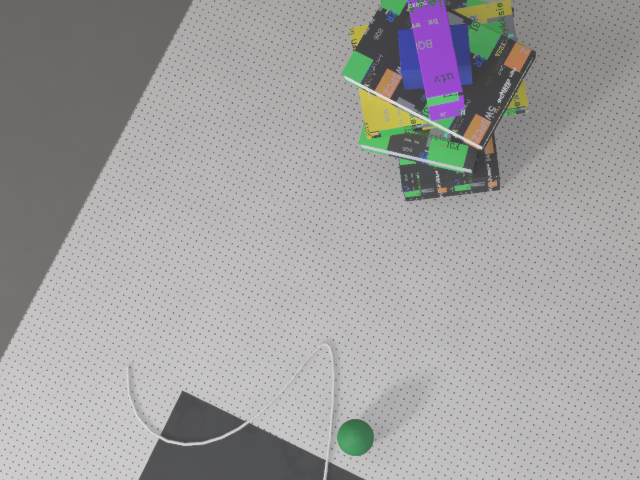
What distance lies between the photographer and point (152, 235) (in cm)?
187.8

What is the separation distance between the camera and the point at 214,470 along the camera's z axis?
71.53 inches

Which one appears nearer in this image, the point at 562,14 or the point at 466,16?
the point at 466,16

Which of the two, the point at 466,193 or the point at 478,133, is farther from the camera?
the point at 466,193

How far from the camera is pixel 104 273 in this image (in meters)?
1.876

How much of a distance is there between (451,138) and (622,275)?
26.3 cm

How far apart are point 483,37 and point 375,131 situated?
159 mm

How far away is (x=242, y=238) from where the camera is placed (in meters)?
1.863

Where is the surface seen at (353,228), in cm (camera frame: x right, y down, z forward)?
(4.0, -1.4, 184.9)

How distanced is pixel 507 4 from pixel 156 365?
59.2cm

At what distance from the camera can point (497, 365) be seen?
1.799 metres

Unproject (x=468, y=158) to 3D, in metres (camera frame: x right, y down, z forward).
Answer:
(0.167, -0.092, 1.739)

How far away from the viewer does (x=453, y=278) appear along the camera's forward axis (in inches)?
71.81

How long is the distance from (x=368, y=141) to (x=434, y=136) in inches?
2.96

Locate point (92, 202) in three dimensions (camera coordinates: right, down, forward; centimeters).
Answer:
(-27.9, -4.6, 189.4)

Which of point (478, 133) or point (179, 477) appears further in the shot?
point (179, 477)

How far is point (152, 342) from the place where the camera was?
1.854 metres

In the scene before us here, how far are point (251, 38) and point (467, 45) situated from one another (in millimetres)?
364

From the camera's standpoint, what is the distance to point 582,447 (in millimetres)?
1771

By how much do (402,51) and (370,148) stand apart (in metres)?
0.164

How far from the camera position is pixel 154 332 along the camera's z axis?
1.856 m
